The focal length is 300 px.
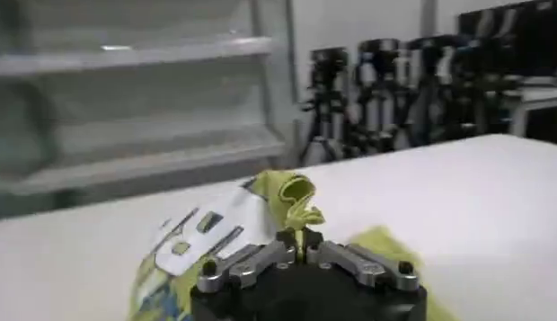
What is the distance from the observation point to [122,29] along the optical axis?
47.50 inches

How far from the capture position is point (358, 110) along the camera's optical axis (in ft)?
4.286

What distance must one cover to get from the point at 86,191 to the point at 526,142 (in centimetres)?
155.6

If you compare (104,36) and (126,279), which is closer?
(126,279)

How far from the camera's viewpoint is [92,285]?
0.354 metres

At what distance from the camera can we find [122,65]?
0.928 meters

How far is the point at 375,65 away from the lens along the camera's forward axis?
4.344 feet

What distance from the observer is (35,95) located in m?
1.148

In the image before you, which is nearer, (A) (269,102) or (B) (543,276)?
(B) (543,276)

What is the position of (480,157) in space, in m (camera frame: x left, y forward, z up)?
(-0.437, 0.635, 0.006)

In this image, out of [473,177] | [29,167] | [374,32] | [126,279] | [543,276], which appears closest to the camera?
[543,276]

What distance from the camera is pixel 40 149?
1.149m

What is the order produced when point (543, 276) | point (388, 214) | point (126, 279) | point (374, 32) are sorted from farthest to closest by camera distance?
point (374, 32) > point (388, 214) > point (126, 279) > point (543, 276)

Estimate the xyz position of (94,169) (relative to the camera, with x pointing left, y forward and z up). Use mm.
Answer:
(630, 1014, -31)

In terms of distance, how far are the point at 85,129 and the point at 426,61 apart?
154.4 centimetres

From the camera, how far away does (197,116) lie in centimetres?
134.5

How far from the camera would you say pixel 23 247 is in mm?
451

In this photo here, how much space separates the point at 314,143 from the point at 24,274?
1.231 metres

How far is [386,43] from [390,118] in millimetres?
378

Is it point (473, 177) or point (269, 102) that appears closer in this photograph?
point (473, 177)

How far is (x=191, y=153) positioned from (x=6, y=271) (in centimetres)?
72.4

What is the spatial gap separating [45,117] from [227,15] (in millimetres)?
854

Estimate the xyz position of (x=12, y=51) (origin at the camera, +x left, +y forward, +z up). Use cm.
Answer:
(96.3, 107.8, 39.3)
